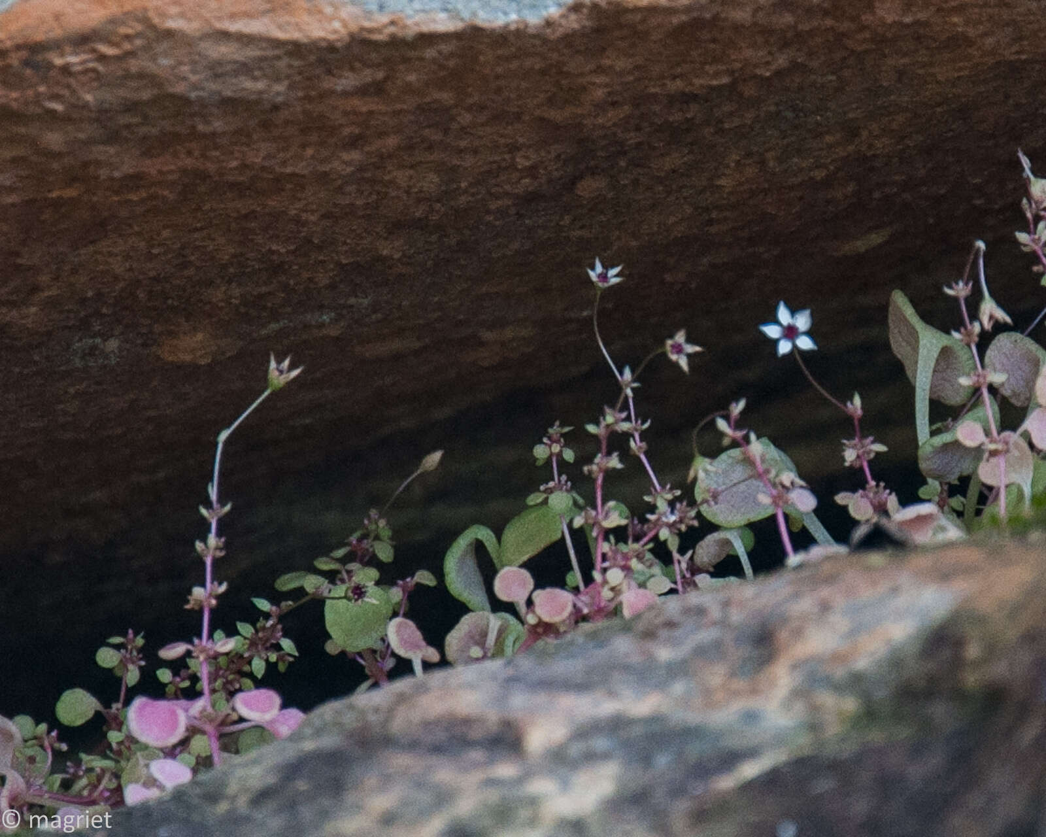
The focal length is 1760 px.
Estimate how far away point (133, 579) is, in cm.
32.4
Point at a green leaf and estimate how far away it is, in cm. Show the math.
Pixel: (928, 361)
Endpoints: (899, 291), (953, 406)
Size in the image = √((953 − 899)² + (406 − 291)²) = 127 px
Real size ≈ 2.1 cm
Distance = focal length × real size / size in the image = 1760 × 2.1 / 127 = 29.1 cm
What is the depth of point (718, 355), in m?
0.324
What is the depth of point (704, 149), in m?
0.267
